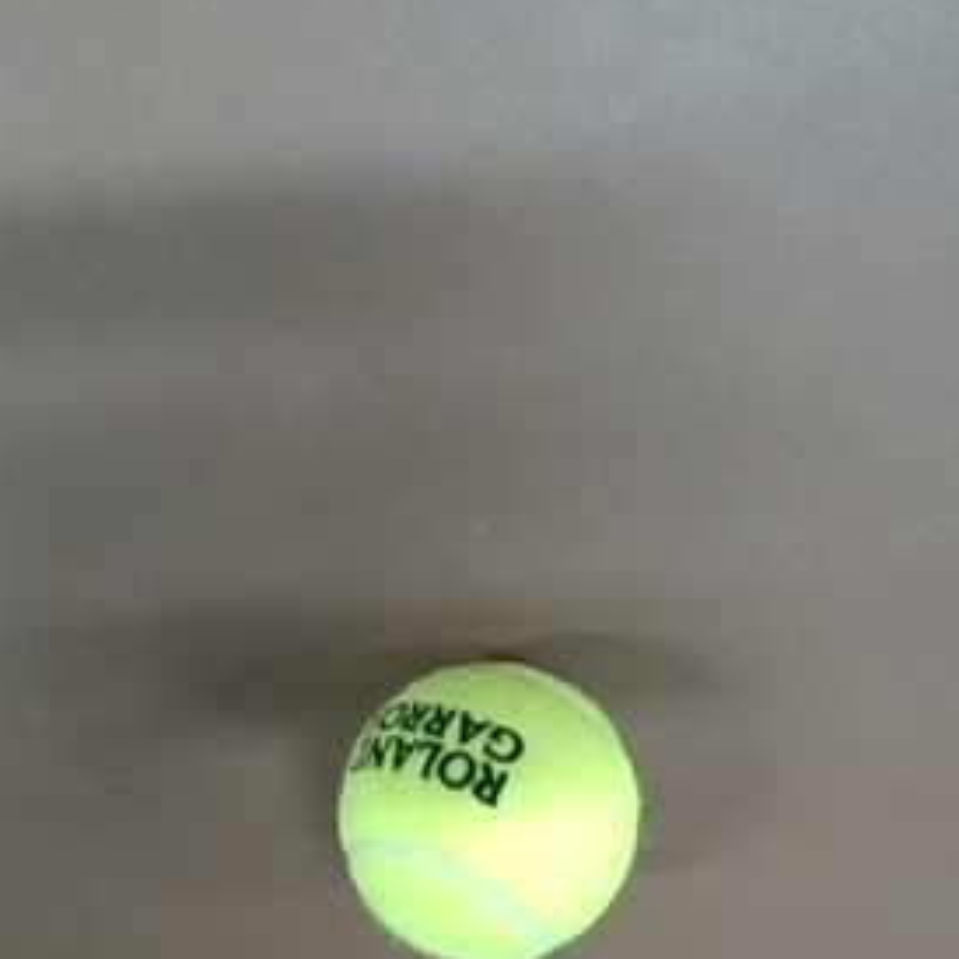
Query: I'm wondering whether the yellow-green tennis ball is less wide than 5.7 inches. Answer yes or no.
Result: Yes.
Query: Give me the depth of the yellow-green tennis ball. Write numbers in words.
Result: Eleven inches.
